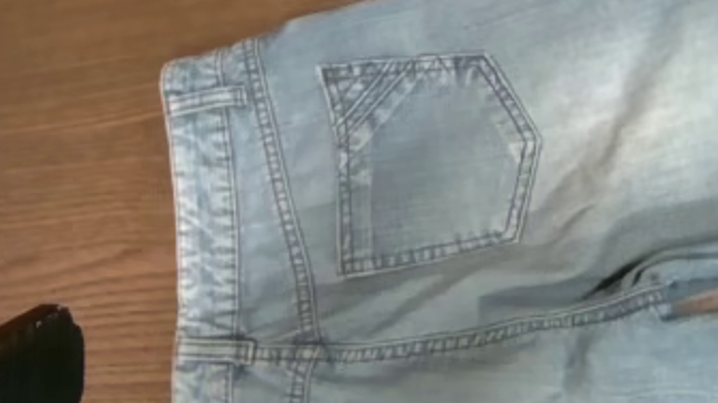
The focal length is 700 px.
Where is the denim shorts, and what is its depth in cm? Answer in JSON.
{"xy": [584, 133], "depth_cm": 42.9}
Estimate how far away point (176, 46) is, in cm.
47.0
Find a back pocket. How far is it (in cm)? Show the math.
Position in the image: (438, 138)
Edges: (338, 170), (539, 150)
Size in pixels = √((539 - 338)² + (170 - 150)²) = 202 px
Real size ≈ 12.6 cm
Depth = focal length × real size / size in pixels = 700 × 12.6 / 202 = 43.7 cm
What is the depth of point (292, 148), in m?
0.45
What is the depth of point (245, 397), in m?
0.42
